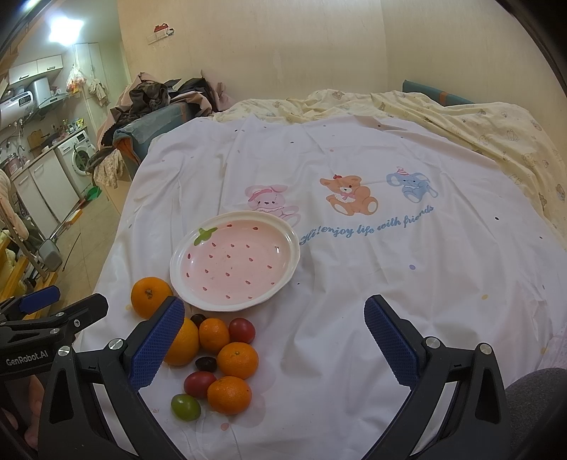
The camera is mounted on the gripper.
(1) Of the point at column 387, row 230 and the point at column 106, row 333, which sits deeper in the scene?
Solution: the point at column 387, row 230
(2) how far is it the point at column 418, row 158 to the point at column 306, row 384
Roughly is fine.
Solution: about 62 centimeters
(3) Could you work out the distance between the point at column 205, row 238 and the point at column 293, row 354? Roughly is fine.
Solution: about 25 centimeters
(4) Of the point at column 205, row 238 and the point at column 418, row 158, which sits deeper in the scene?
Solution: the point at column 418, row 158
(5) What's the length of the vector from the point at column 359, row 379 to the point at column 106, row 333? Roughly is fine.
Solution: about 33 centimeters
